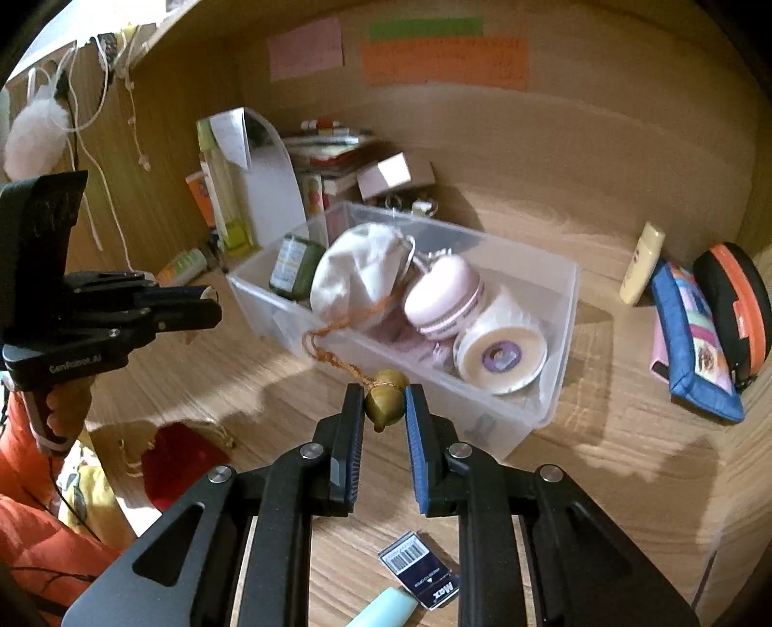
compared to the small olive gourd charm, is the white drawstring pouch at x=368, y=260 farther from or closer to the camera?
farther
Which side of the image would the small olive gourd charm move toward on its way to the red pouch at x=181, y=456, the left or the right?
left
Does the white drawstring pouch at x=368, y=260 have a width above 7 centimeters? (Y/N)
N
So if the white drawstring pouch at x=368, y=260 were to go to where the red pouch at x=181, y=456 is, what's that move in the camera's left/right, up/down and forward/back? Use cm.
left 14.3 / down 14.1 / back 1.8
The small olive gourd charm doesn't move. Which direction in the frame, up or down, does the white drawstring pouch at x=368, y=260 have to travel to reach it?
down
